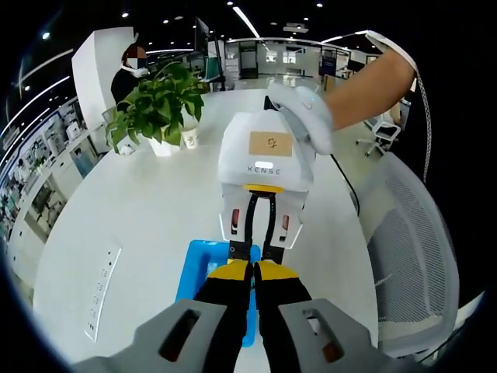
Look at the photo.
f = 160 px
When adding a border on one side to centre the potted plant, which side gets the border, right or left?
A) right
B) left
B
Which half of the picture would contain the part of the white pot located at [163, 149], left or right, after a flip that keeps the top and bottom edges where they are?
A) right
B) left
A
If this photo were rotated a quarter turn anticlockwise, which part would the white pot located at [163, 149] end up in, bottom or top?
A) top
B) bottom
B
